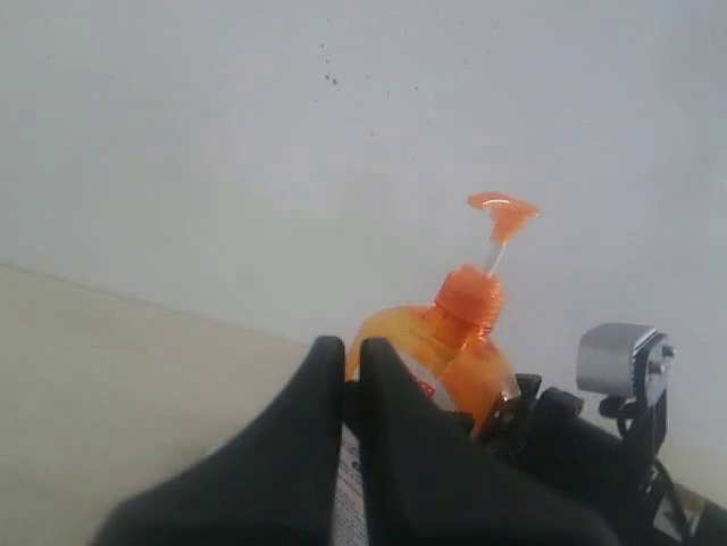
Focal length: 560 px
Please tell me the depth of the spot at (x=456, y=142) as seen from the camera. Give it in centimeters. 63.7 cm
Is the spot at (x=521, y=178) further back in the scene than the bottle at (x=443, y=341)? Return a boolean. true
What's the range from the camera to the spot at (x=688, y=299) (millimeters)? 744 mm
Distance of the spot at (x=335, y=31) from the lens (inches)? 22.9 in
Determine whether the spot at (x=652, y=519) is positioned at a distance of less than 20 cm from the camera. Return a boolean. false
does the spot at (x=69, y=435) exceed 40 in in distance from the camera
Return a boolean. false
